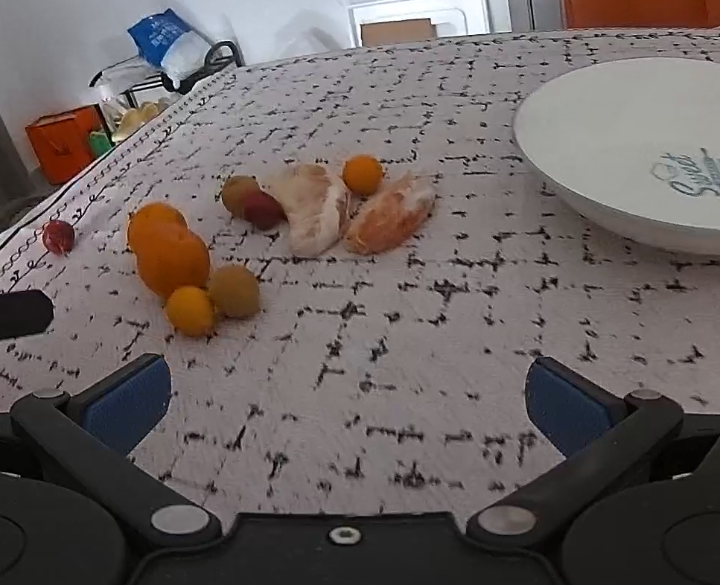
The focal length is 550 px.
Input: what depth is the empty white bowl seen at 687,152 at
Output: Its depth is about 29.1 cm.
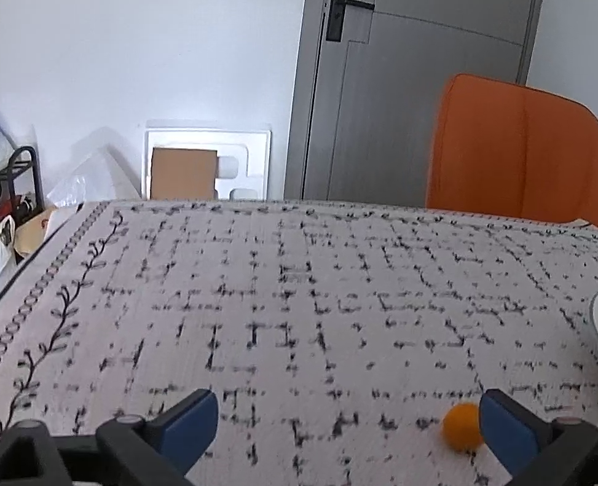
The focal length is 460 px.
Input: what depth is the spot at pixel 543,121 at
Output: Its depth is about 76.0 cm.
